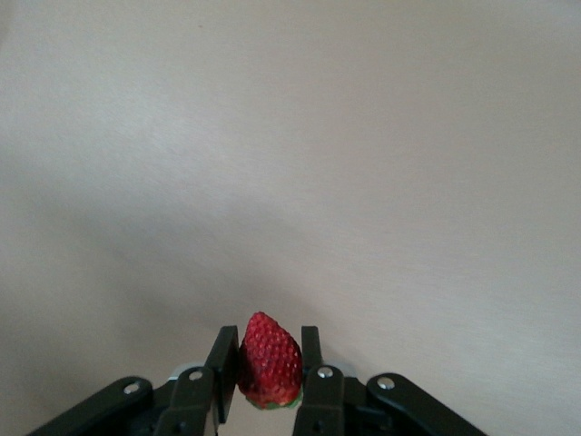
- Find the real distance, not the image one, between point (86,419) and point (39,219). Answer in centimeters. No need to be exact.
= 20
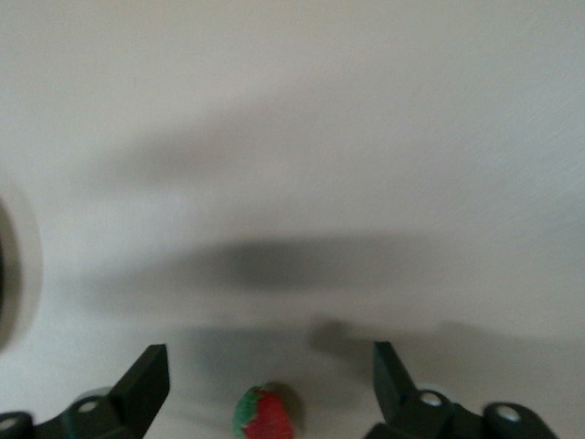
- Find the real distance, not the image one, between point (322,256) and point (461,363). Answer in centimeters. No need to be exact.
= 9
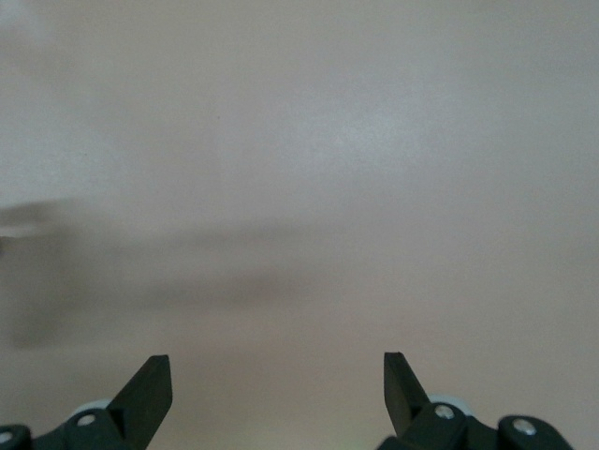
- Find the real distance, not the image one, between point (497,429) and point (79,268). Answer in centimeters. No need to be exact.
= 71
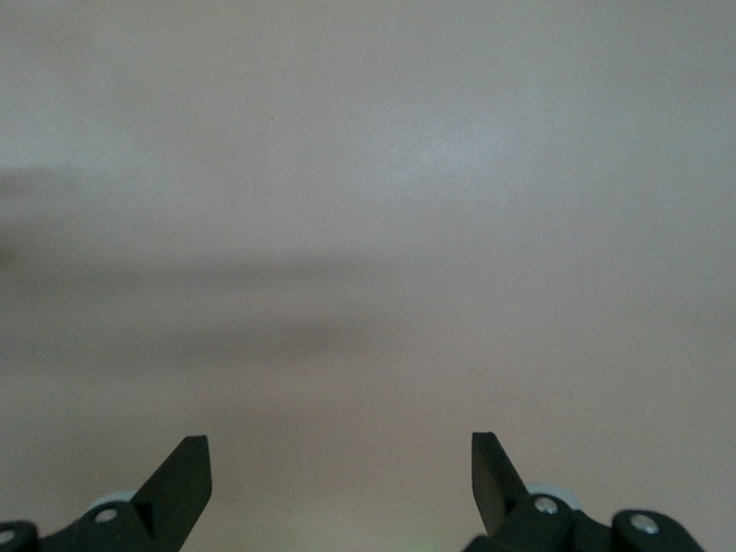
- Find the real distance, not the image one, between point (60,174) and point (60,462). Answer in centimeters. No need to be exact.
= 42
